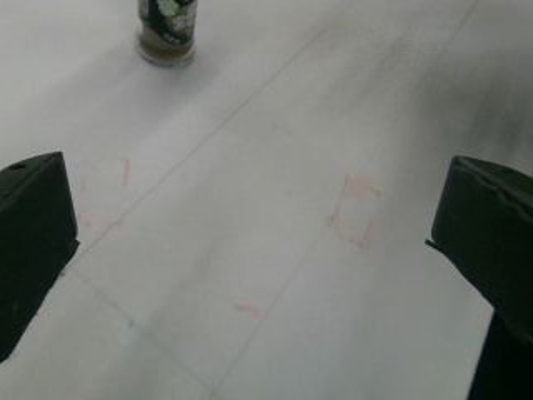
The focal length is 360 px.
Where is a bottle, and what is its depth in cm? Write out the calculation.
Location: (165, 34)
Edges: (139, 33), (192, 33)
Size in the image = 192 - 139 = 53 px
Physical size ≈ 3.4 cm
Depth = focal length * physical size / size in the image = 360 * 3.4 / 53 = 23.1 cm
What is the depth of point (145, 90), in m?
0.237
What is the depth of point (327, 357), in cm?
18.1
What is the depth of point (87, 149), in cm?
20.9
